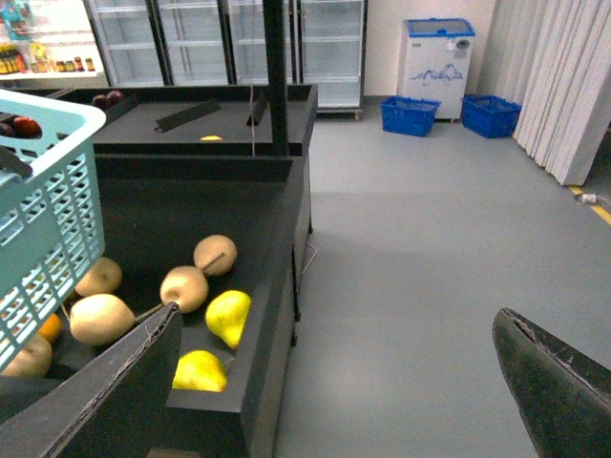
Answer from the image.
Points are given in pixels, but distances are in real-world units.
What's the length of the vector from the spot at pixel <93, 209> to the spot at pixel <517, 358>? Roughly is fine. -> 456mm
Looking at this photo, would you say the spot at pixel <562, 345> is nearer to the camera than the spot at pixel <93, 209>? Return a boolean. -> true
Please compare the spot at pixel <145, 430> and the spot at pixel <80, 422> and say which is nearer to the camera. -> the spot at pixel <80, 422>
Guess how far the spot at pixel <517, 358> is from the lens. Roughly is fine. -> 89mm
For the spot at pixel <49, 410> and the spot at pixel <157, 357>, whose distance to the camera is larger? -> the spot at pixel <157, 357>
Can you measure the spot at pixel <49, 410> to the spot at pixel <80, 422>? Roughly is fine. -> 6mm
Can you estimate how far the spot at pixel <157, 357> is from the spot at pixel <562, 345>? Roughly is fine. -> 89mm
